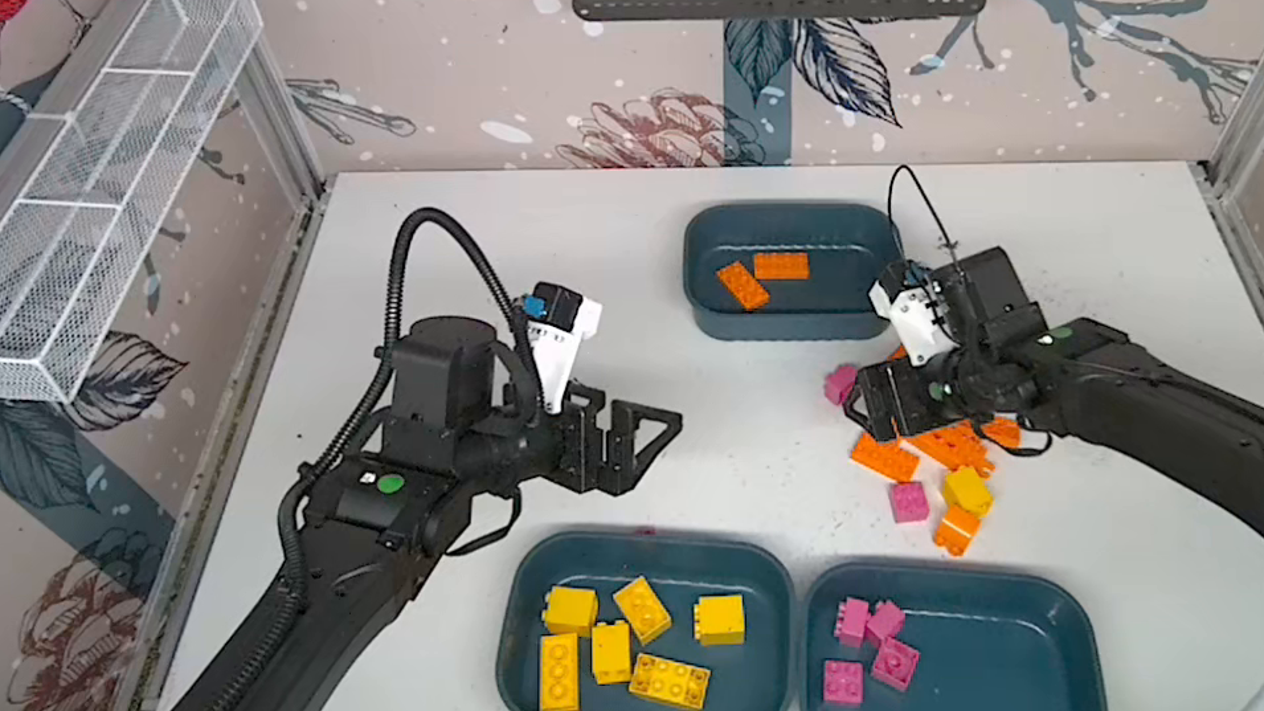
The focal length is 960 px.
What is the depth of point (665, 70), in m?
1.19
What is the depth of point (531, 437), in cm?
69.1
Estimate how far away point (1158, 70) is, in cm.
118.5
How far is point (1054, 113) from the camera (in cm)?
124.4
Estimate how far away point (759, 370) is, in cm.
106.0
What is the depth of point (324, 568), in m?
0.53
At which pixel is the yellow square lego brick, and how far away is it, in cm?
(719, 618), 85.1 cm
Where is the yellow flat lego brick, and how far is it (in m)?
(637, 601), 0.876 m
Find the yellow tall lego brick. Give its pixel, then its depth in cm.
(612, 641), 83.5 cm
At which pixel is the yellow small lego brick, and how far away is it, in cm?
(969, 490), 93.8 cm
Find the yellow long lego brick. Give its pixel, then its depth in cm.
(559, 654), 85.1 cm
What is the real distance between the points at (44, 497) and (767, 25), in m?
0.85
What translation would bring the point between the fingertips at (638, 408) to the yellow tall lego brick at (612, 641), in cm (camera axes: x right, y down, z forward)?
-2.6, 20.8, 3.8
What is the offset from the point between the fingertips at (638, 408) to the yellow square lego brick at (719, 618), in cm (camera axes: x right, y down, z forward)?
6.7, 19.5, 5.4
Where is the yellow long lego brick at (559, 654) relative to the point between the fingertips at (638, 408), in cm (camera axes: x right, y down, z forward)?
-7.5, 22.6, 5.4
